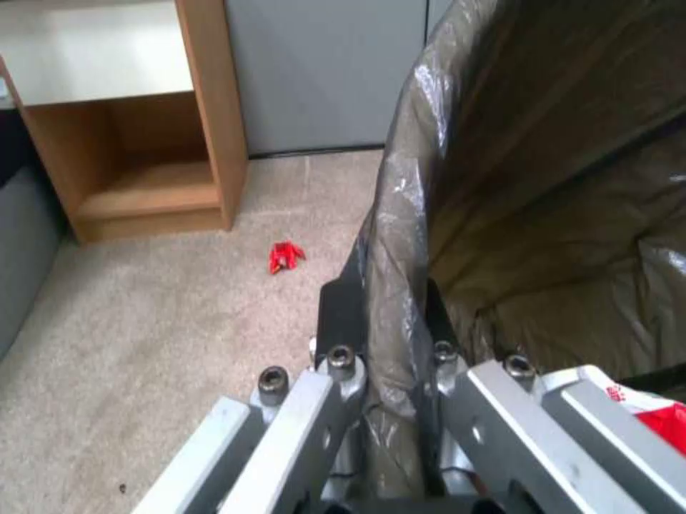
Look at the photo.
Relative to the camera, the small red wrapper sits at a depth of 33 in.
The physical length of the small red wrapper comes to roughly 3 in.
